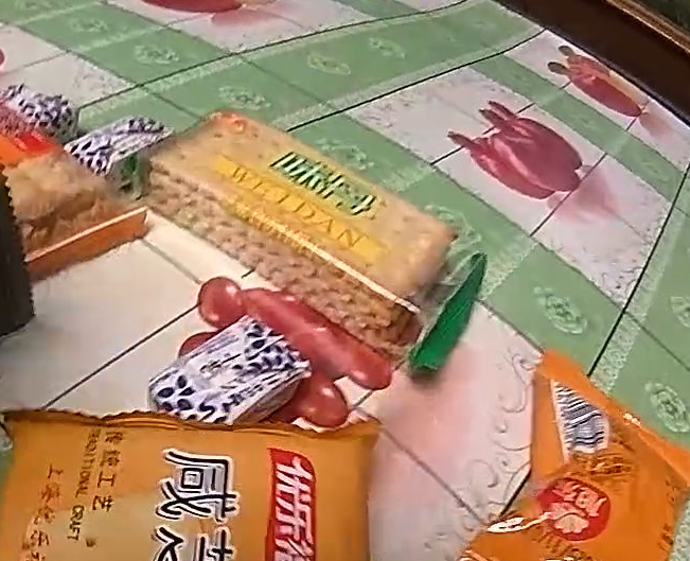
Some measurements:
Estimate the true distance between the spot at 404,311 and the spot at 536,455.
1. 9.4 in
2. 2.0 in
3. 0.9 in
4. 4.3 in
2
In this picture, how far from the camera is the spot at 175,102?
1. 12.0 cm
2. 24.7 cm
2
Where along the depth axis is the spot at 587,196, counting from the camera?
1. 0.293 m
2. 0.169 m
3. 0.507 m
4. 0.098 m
1
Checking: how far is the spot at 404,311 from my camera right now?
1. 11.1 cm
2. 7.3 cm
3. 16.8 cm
3
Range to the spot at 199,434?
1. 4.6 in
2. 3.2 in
1
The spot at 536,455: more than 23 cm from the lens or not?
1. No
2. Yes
1
